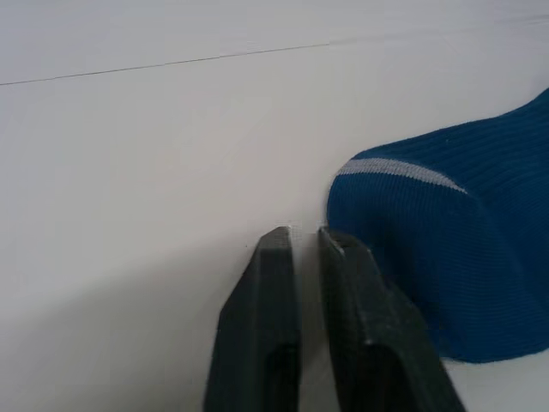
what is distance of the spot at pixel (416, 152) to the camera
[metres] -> 0.125
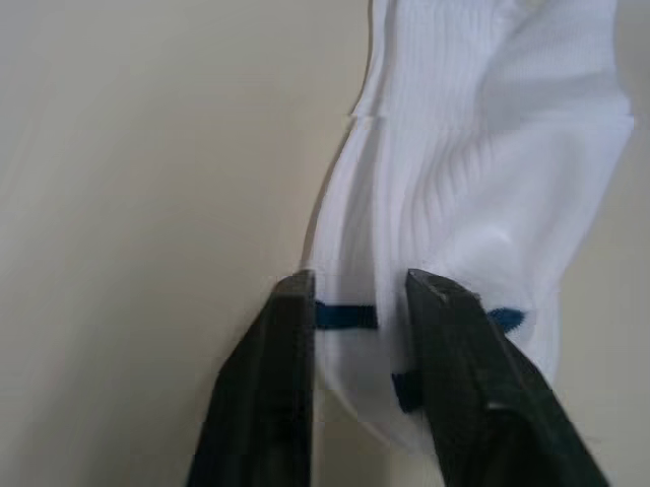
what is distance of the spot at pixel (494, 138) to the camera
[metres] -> 0.120
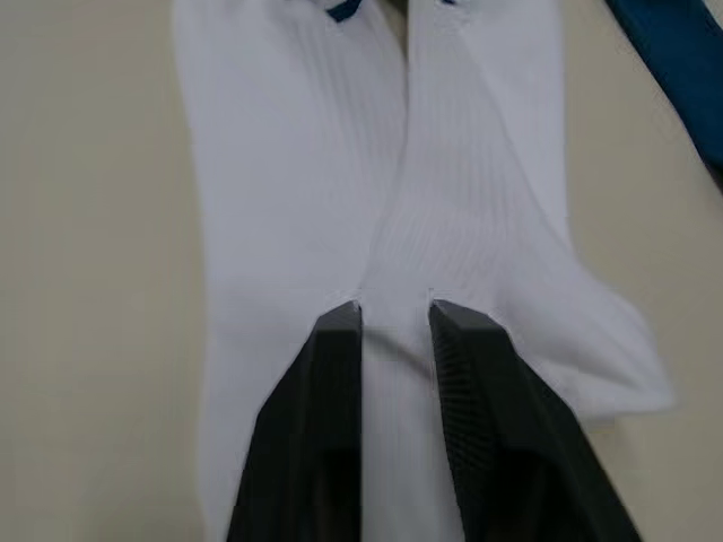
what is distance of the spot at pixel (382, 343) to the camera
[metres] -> 0.106
